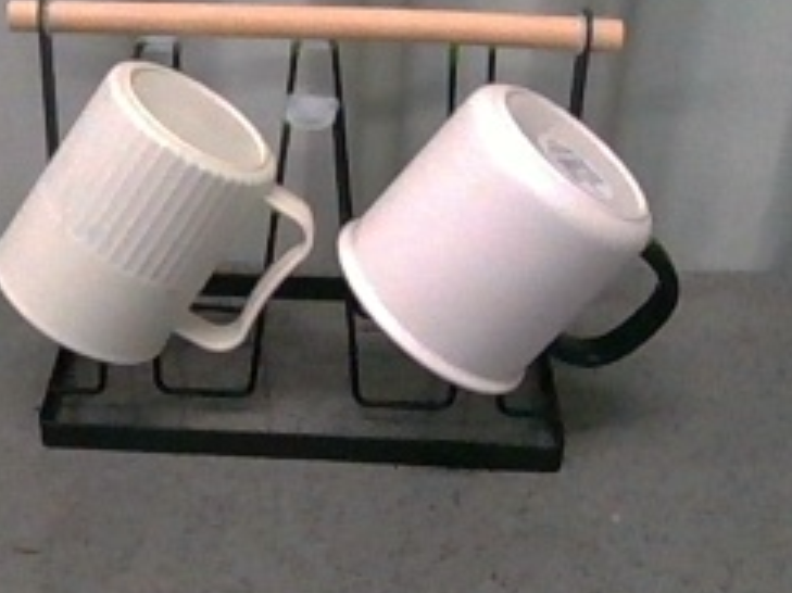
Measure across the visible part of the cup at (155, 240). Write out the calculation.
True span ≈ 11.4 cm
Opposite edges: (80, 353), (240, 114)
Apparent span = √((240 − 80)² + (353 − 114)²) = 288 px
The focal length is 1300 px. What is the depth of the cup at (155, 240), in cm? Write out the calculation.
Distance from the camera = focal length × true span ÷ apparent span = 1300 × 11.4 ÷ 288 = 51.5 cm
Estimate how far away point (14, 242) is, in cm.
52.2
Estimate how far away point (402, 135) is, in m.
0.616
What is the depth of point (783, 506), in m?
0.531
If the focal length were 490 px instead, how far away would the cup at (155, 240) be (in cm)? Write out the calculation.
Distance from the camera = focal length × true span ÷ apparent span = 490 × 11.4 ÷ 288 = 19.4 cm
